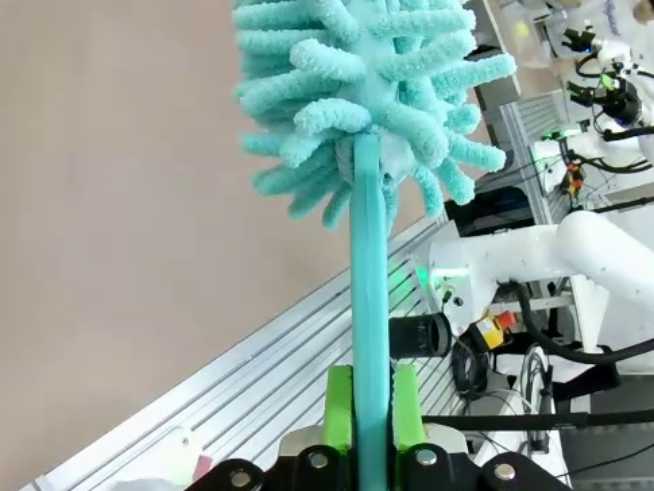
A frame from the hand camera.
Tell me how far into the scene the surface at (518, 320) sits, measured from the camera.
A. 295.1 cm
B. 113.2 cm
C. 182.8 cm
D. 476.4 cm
B. 113.2 cm
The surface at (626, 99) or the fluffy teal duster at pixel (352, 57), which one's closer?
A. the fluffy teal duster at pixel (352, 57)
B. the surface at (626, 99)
A. the fluffy teal duster at pixel (352, 57)
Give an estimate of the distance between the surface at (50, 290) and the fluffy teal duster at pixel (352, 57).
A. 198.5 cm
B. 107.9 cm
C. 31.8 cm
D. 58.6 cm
C. 31.8 cm
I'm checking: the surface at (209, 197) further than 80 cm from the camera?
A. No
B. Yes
A. No
